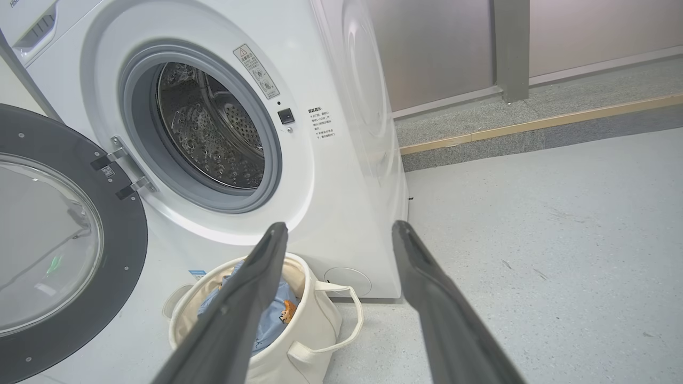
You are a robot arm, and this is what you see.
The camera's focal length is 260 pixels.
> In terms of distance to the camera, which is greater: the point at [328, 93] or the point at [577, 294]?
The point at [577, 294]
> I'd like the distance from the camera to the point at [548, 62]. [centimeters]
108.5 cm
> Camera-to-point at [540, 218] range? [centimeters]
71.2 cm
